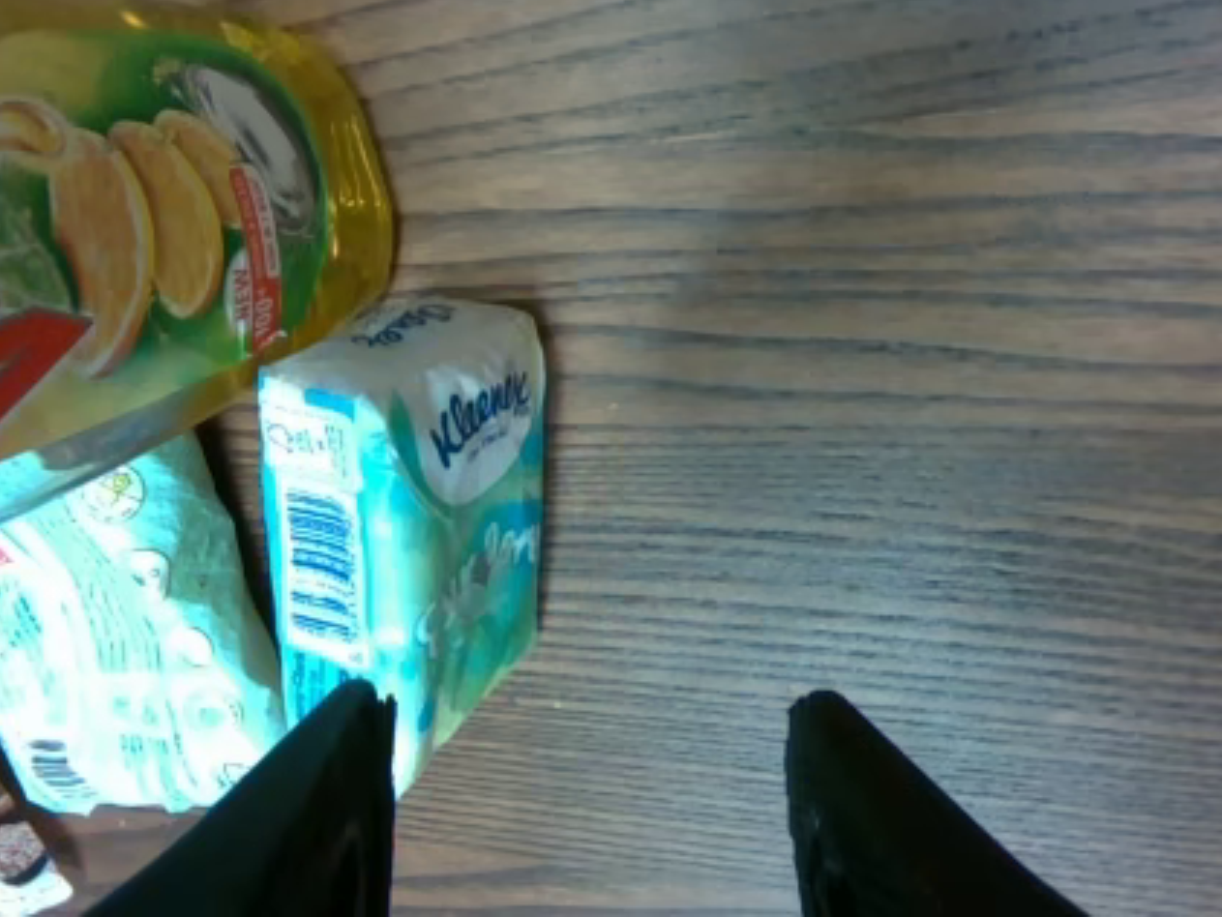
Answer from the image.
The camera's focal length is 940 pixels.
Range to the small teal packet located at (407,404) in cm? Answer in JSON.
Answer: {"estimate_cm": 13.6}
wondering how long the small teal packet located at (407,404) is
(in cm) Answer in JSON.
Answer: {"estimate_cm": 8.2}
